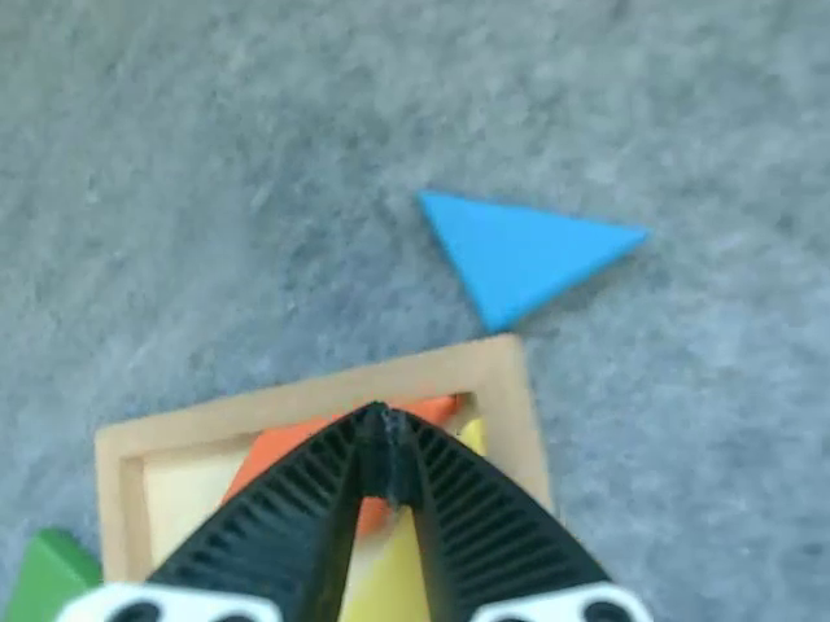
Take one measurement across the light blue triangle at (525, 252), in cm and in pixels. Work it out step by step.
Physical size ~ 2.6 cm
Edges: (513, 324), (533, 209)
Size in the image = sqrt((533 - 513)**2 + (324 - 209)**2) = 117 px
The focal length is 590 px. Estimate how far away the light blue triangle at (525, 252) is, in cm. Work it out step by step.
Distance = focal length * physical size / size in the image = 590 * 2.6 / 117 = 13.1 cm
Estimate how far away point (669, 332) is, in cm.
11.9
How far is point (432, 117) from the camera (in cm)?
14.8
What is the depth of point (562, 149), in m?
0.13
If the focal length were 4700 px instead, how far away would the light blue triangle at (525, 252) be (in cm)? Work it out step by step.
Distance = focal length * physical size / size in the image = 4700 * 2.6 / 117 = 104.4 cm
